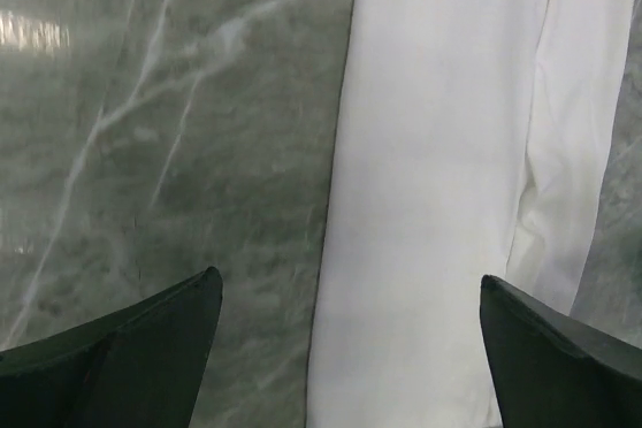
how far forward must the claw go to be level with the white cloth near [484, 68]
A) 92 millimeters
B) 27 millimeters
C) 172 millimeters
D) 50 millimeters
C
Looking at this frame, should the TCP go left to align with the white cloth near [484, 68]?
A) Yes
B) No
B
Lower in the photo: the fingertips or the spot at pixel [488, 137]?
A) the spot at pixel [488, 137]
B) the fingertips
B
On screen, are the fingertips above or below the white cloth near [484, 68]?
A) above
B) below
B
